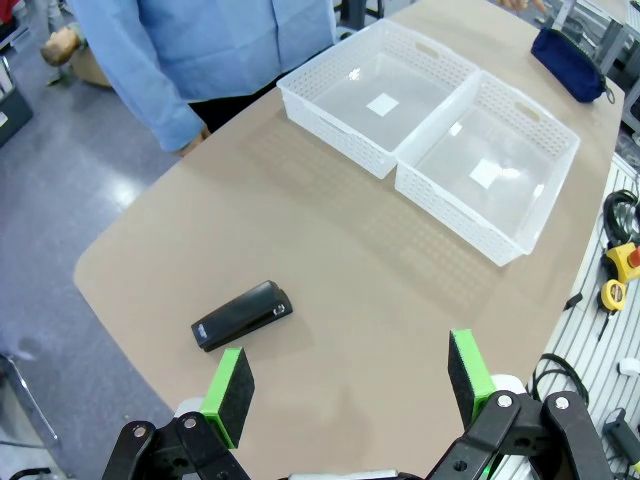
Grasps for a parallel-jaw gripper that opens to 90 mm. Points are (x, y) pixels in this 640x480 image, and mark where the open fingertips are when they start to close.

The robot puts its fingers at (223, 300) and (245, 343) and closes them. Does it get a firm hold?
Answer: Yes

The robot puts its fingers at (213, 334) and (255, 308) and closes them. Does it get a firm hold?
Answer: No

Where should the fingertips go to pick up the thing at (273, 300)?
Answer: [[240, 282], [242, 354]]

